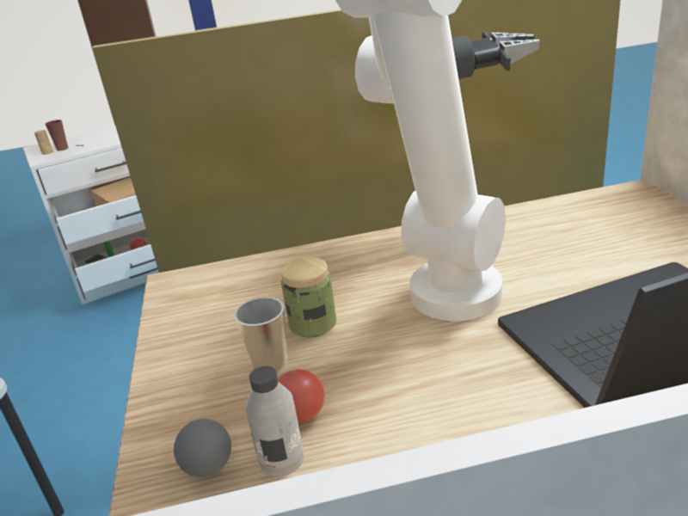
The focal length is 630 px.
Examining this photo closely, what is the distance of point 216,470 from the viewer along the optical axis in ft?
2.346

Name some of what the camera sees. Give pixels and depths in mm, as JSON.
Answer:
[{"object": "cup", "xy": [264, 335], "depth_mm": 836}, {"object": "ball", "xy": [202, 447], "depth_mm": 700}, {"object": "bottle", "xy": [273, 424], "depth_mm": 684}, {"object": "jar", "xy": [308, 297], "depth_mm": 910}]

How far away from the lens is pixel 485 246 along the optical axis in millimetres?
903

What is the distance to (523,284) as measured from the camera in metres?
1.013

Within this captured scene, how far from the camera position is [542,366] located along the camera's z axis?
830 millimetres

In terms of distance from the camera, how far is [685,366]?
2.432 feet

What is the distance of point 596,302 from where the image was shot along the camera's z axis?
92.7 centimetres

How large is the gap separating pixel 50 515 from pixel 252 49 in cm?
138.2

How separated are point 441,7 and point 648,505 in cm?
51.4

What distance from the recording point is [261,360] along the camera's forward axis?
86.3cm

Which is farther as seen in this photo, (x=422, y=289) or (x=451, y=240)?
(x=422, y=289)

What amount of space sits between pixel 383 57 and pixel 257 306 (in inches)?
14.86

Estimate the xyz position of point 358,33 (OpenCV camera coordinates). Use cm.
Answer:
(2.8, -43.8, 122.4)

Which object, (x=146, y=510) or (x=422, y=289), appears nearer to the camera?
(x=146, y=510)

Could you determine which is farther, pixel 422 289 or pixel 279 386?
pixel 422 289

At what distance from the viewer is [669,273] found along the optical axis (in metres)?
0.972

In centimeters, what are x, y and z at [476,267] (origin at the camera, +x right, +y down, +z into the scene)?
(19.0, 1.4, 89.8)

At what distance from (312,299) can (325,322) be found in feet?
0.161
